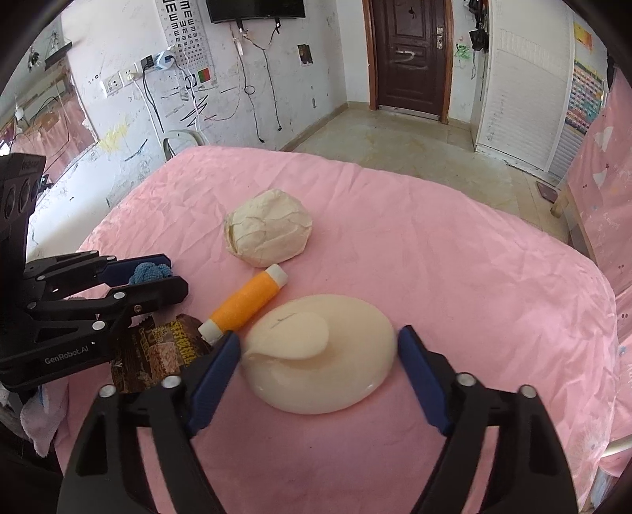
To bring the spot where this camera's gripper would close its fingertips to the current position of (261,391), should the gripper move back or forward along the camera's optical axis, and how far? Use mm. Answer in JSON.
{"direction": "back", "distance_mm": 33}

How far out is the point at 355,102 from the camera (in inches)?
91.40

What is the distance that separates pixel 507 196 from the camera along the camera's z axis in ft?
4.138

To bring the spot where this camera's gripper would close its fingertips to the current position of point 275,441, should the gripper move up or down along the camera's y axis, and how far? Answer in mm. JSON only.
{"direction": "down", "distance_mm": 42}

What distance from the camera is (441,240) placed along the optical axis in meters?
0.148

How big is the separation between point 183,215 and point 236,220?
9.7 cm

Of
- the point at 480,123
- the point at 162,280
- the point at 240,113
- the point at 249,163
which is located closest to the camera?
the point at 162,280

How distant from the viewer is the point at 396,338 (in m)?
0.112

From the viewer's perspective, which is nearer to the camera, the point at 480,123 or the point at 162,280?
the point at 162,280

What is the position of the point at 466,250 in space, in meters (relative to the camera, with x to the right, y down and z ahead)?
(0.100, -0.013, 0.140)

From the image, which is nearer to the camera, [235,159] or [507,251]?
[507,251]

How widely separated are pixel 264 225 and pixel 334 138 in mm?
2075

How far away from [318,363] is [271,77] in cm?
179.1

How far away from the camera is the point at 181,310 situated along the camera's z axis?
140mm

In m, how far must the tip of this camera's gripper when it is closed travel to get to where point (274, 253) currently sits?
0.054

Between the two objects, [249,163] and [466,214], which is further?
[249,163]

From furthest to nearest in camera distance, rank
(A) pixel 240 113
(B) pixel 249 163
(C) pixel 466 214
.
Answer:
(A) pixel 240 113
(B) pixel 249 163
(C) pixel 466 214

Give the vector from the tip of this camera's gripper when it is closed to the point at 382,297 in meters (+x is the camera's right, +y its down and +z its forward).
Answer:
(0.035, -0.021, 0.001)

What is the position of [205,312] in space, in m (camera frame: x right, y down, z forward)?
(-0.068, 0.026, 0.137)

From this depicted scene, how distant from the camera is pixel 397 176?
19.3 centimetres

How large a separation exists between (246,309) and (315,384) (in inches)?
2.05

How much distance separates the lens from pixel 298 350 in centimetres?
8.8

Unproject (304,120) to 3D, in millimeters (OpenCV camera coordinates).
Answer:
(-107, -1266, 1785)

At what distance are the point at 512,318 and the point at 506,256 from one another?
0.048 meters

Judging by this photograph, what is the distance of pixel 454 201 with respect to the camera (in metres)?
0.169

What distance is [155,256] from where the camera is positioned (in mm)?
149

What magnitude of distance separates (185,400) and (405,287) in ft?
0.397
